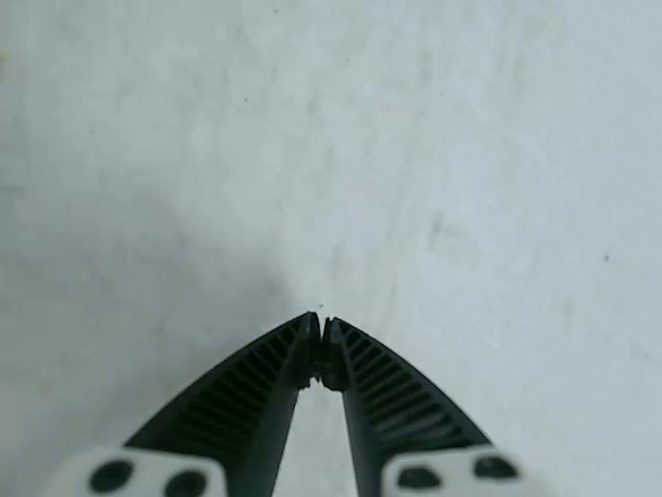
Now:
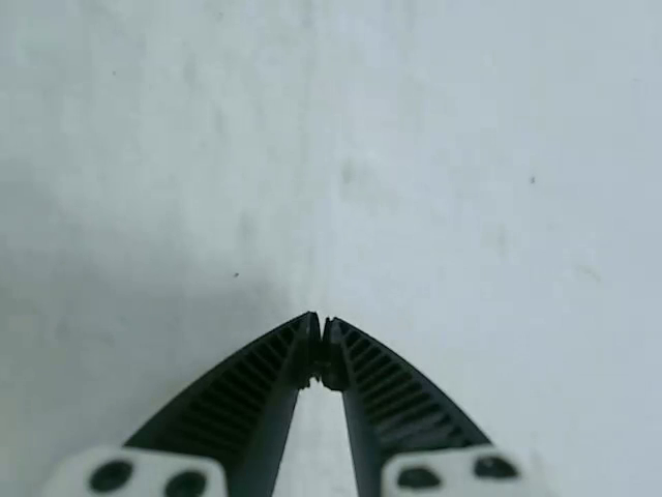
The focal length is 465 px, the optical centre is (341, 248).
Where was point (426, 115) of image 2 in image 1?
[517, 178]
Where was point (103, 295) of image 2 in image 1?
[202, 303]
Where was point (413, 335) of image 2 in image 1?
[470, 389]
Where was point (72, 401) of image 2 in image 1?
[156, 399]
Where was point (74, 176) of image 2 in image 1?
[197, 188]
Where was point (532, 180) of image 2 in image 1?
[606, 258]
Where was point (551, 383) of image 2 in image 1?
[590, 457]
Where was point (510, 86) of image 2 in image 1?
[598, 163]
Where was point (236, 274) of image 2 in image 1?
[320, 303]
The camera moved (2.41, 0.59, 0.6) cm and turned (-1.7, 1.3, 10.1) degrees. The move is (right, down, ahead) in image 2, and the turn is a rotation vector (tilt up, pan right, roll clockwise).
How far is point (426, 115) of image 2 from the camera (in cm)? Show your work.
In image 1: (517, 178)
Lens distortion: small
With the camera's turn undone = (517, 178) rotated by (1.7, -1.3, -10.1) degrees = (490, 136)
Disparity in x = 490 − 426 = 64 px
Pixels from centre = 490 − 341 = 149 px
Depth = (focal length × move right − pixels from centre × move ahead) ÷ disparity = (465 × 2.41 − 149 × 0.6) ÷ 64 = (1120.65 − 89.4) ÷ 64 = 1031.25 ÷ 64 = 16.1 cm
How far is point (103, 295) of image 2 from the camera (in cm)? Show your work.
In image 1: (202, 303)
Lens distortion: small
With the camera's turn undone = (202, 303) rotated by (1.7, -1.3, -10.1) degrees = (202, 314)
Disparity in x = 202 − 103 = 99 px
Pixels from centre = 202 − 341 = -139 px
Depth = (focal length × move right − pixels from centre × move ahead) ÷ disparity = (465 × 2.41 − (-139) × 0.6) ÷ 99 = (1120.65 − (-83.4)) ÷ 99 = 1204.05 ÷ 99 = 12.2 cm
